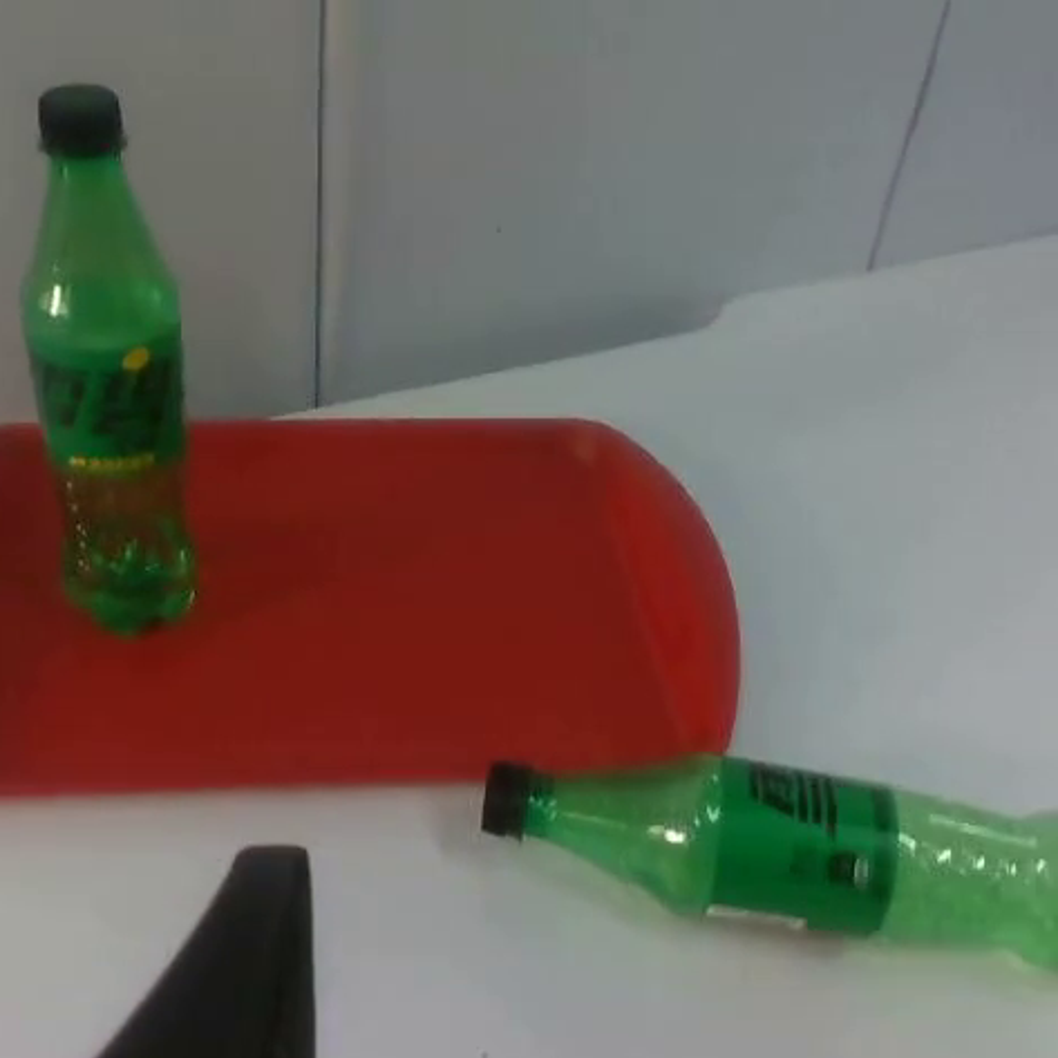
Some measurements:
Is the tray located at [439, 598] found to the left or right of the cap located at [81, 117] in this wrist-cam image?
Right
With respect to the tray located at [439, 598], does the cap located at [81, 117] appear down or up in the frame?
Up
Is the cap located at [81, 117] too big across to fit between gripper fingers set to 1.3 cm?
Yes
